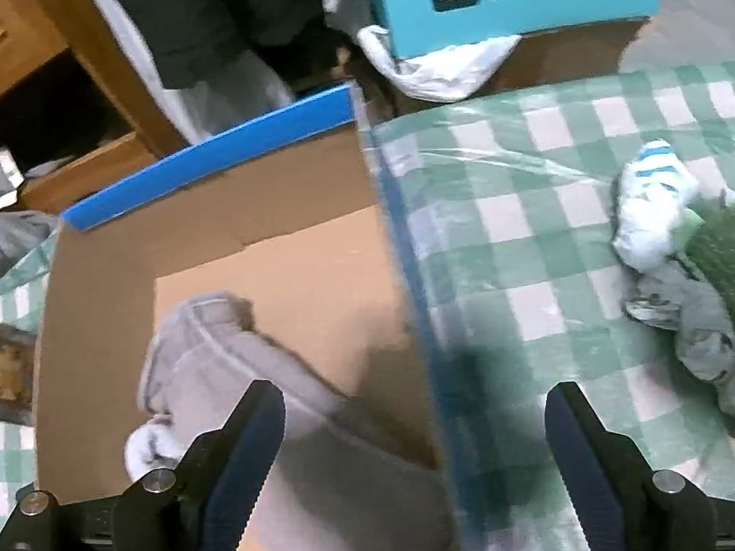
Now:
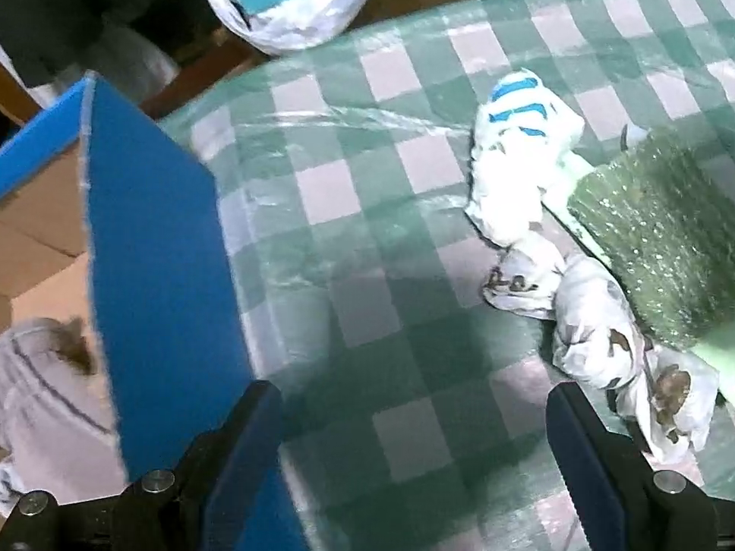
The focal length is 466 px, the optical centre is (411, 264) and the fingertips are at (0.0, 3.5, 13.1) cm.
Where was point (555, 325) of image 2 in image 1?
[677, 333]
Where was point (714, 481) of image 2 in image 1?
out of view
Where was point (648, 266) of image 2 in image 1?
out of view
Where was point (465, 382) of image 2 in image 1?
[610, 375]
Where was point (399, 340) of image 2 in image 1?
[562, 338]
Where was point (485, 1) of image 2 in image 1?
[621, 79]
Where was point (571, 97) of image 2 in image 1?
[685, 163]
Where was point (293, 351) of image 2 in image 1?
[481, 340]
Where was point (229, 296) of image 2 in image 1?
[419, 292]
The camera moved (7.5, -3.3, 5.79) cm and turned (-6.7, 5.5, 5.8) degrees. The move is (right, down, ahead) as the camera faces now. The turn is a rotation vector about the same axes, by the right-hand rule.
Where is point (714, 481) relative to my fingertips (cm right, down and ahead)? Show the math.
Match in image 1: out of view, so can't triangulate
Estimated depth ≈ 18.5 cm
Right of the camera ≈ 15.7 cm
Down from the camera ≈ 11.3 cm
Offset = (right, down, depth) - fingertips = (15.7, 11.3, 18.5) - (0.0, 3.5, 13.1) = (15.7, 7.8, 5.4) cm
Between the fingers? no
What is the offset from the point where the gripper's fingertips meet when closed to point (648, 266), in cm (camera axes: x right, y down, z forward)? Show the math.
Match in image 1: out of view, so can't triangulate
Estimated depth ≈ 19.9 cm
Right of the camera ≈ 11.1 cm
Down from the camera ≈ 0.1 cm
Offset = (right, down, depth) - fingertips = (11.1, 0.1, 19.9) - (0.0, 3.5, 13.1) = (11.1, -3.4, 6.8) cm
Between the fingers? no
